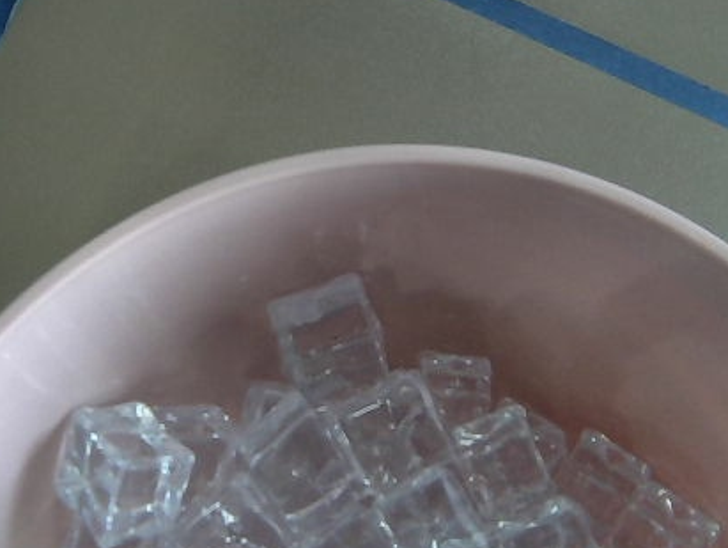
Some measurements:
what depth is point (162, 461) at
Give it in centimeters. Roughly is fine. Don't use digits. nineteen centimetres
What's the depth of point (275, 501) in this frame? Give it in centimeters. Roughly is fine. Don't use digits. nineteen centimetres
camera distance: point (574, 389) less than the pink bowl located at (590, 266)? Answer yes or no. no
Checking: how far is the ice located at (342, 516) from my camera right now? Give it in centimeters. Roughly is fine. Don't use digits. nineteen centimetres
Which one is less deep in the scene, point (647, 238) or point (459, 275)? point (647, 238)
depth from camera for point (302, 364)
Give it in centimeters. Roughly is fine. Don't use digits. twenty centimetres
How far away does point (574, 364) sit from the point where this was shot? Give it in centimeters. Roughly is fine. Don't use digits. twenty centimetres
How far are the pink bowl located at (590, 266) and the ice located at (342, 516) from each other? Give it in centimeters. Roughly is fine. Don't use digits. eight centimetres
